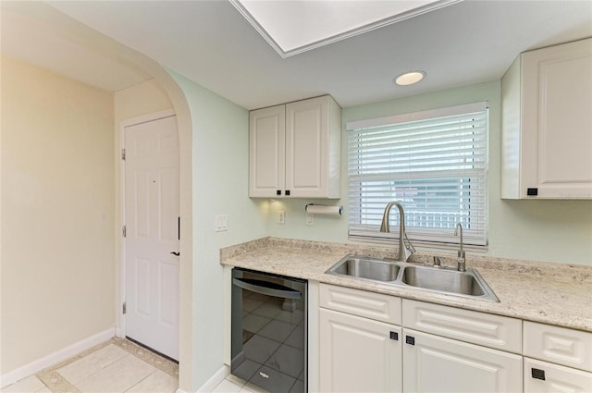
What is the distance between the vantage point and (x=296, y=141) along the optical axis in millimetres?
2012

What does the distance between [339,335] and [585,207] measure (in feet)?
5.50

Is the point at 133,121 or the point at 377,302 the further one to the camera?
the point at 133,121

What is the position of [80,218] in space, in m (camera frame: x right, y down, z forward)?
(-1.90, 0.20, 2.11)

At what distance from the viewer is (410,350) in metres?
1.29

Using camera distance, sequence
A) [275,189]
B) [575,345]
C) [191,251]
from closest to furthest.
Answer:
1. [575,345]
2. [191,251]
3. [275,189]

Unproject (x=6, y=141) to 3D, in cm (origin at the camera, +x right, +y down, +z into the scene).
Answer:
(-208, -40, 172)

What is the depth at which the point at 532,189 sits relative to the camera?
4.39ft

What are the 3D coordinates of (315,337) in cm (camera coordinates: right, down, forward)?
(13, 90, 154)

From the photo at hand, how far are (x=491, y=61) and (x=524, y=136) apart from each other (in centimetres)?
48

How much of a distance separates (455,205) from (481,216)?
0.56 ft

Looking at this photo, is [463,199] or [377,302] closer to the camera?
[377,302]

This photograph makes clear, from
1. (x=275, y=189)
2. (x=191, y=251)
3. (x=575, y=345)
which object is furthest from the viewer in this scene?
(x=275, y=189)

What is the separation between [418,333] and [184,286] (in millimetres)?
1477

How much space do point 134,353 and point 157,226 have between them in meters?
1.14

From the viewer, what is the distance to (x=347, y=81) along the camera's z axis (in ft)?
5.47

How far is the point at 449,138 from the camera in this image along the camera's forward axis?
180 cm

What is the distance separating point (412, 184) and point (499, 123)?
68cm

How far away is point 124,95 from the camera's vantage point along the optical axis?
228cm

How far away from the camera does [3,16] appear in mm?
1353

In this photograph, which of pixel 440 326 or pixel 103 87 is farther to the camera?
pixel 103 87

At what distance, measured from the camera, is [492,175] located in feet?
5.52

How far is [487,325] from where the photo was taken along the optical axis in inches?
44.7
